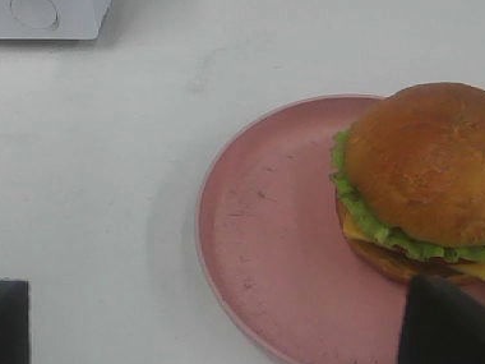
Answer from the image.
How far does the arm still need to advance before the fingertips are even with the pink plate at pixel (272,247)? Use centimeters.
Close to 25.3 cm.
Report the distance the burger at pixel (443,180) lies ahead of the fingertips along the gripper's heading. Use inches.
About 7.6 in along the axis.
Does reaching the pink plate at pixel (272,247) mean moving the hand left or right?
Right.
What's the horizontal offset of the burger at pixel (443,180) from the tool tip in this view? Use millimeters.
119 mm to the right, approximately.
